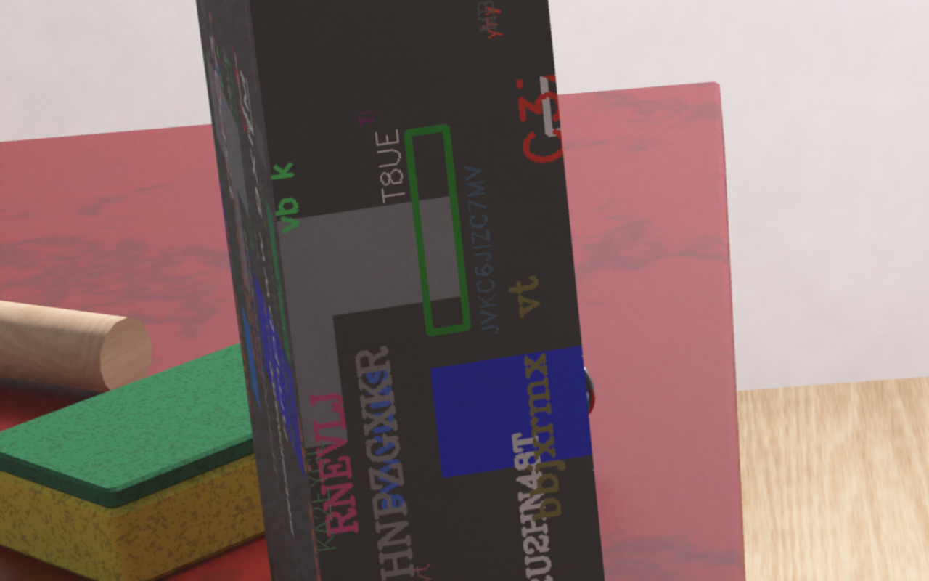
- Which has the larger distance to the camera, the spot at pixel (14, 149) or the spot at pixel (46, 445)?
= spot at pixel (14, 149)
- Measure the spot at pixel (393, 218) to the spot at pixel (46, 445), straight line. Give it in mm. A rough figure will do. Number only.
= 284
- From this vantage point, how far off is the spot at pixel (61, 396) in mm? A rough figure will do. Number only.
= 1070
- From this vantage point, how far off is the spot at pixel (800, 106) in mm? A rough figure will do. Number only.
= 3242
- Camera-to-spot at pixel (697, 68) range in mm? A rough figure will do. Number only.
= 3237
